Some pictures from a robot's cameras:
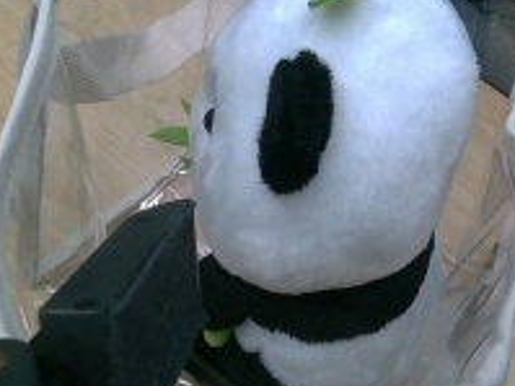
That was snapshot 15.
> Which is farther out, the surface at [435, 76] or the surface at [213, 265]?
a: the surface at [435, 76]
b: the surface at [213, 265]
b
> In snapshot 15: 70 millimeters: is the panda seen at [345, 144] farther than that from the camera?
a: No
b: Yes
b
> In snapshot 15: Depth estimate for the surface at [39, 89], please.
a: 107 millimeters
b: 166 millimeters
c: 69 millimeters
b
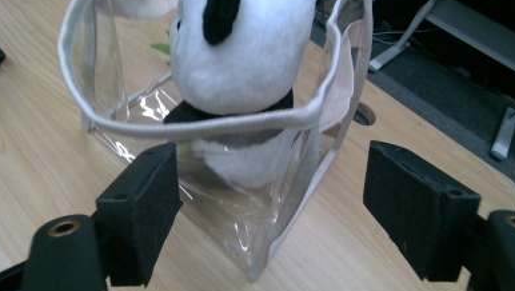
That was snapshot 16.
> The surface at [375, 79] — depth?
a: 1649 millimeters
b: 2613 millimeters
a
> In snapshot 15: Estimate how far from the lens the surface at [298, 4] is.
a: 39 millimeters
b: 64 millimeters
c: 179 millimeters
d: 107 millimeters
c
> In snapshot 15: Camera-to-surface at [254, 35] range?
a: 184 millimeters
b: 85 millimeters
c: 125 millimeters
a
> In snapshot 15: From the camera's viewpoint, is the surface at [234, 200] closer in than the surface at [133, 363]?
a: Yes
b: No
b
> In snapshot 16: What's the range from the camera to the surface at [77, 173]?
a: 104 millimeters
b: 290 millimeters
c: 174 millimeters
b
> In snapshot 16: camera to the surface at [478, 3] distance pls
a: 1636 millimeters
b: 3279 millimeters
a
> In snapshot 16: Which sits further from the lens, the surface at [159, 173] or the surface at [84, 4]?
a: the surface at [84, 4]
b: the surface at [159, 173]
a
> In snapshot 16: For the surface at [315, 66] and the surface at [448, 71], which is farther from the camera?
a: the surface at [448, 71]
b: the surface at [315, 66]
a
